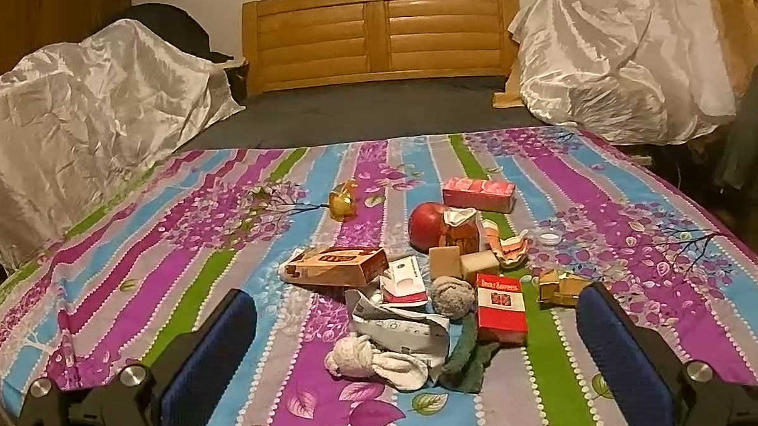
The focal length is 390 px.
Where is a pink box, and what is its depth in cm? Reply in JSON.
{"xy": [478, 193], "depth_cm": 71.0}
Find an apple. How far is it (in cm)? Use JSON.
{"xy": [427, 225], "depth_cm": 58.6}
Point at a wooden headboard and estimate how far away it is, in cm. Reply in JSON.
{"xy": [379, 38], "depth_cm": 192.5}
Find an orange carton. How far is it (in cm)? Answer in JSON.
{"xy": [339, 266], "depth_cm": 45.3}
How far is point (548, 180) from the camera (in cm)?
80.8
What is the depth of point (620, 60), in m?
1.41
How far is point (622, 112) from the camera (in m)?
1.31
